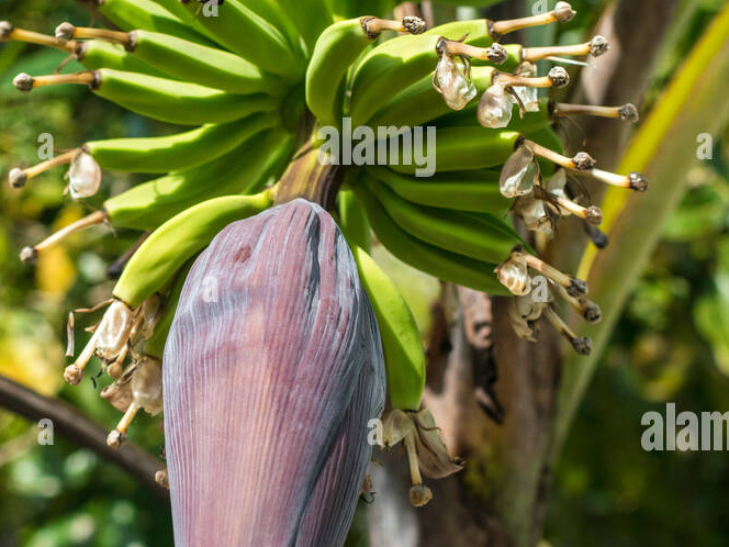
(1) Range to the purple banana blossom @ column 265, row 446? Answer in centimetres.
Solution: Close to 78 centimetres.
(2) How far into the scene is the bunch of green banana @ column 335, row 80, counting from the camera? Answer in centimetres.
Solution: Depth: 91 centimetres.
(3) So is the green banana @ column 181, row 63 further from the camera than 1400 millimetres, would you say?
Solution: No
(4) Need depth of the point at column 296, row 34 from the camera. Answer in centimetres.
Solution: 98 centimetres, roughly.
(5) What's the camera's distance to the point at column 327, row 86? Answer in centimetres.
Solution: I'd estimate 91 centimetres.
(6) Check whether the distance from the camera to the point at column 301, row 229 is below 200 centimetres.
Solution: Yes
